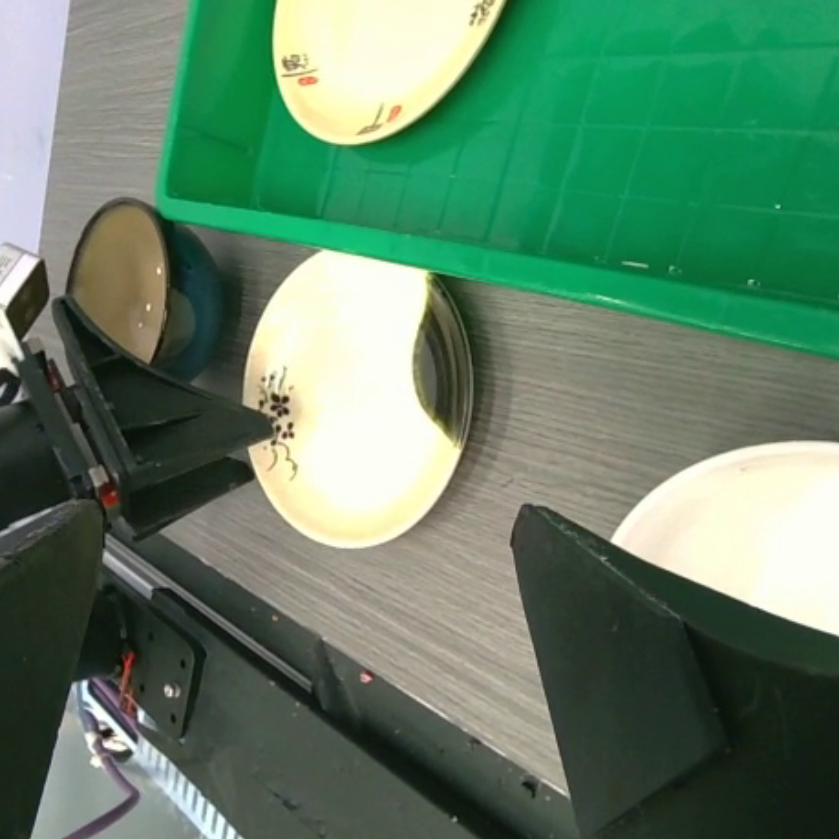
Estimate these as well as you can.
If a hook dragged the cream plate near (783,525) horizontally until it reached the nearer side edge of the picture, would it move left or right?
Answer:
Right.
If this image were split down the middle into two tiles, which tile would lack the part of the green plastic bin near (669,159), right or left?
Answer:
Left.
